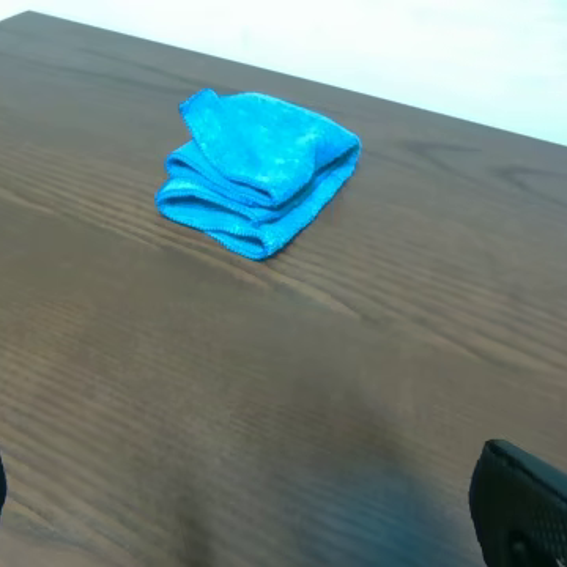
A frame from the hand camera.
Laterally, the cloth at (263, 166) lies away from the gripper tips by 2.2 cm to the right.
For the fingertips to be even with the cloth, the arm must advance 30.2 cm.
